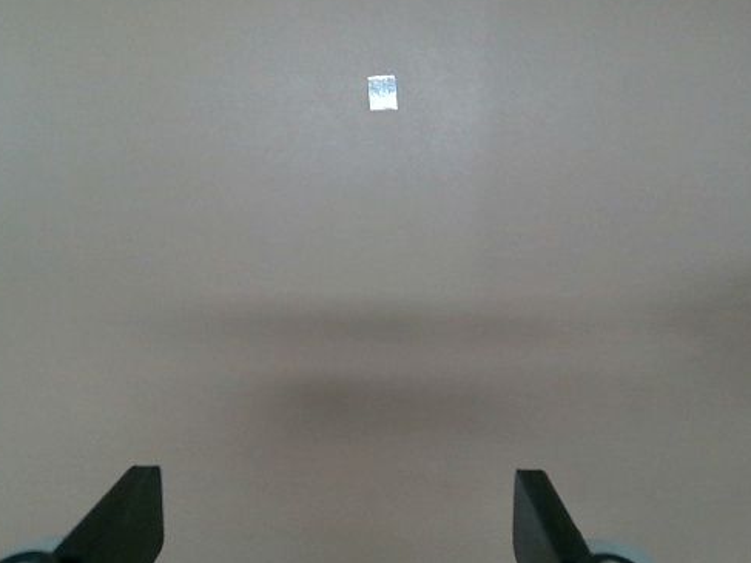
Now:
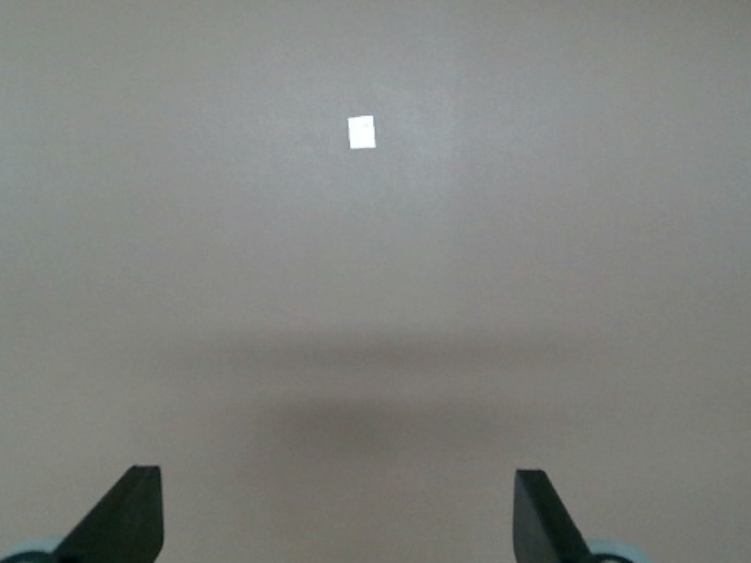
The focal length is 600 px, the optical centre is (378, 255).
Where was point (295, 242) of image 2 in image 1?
[308, 211]
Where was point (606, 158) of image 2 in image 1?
[645, 126]
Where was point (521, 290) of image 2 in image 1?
[549, 266]
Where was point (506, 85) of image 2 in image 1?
[540, 45]
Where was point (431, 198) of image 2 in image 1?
[455, 165]
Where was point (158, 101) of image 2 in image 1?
[162, 55]
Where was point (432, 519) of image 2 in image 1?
[447, 502]
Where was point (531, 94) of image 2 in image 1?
[566, 55]
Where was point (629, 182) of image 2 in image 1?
[668, 153]
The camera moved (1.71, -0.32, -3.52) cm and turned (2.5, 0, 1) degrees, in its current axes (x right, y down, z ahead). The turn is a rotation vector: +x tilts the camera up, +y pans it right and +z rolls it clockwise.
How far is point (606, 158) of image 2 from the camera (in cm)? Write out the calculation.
Match in image 1: (645, 126)
Lens distortion: small
Without the rotation = (645, 126) rotated by (-2.5, 0, -1) degrees = (641, 149)
Parallax in x = 641 - 606 = 35 px
Pixels from centre = 641 - 378 = 263 px
Depth = (focal length · move right - pixels from centre · move ahead) / parallax = (600 · 1.71 - 263 · (-3.52)) / 35 = (1026 - (-925.76)) / 35 = 1951.76 / 35 = 55.8 cm
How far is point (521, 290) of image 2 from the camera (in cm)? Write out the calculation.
Match in image 1: (549, 266)
Lens distortion: small
Without the rotation = (549, 266) rotated by (-2.5, 0, -1) degrees = (550, 289)
Parallax in x = 550 - 521 = 29 px
Pixels from centre = 550 - 378 = 172 px
Depth = (focal length · move right - pixels from centre · move ahead) / parallax = (600 · 1.71 - 172 · (-3.52)) / 29 = (1026 - (-605.44)) / 29 = 1631.44 / 29 = 56.3 cm
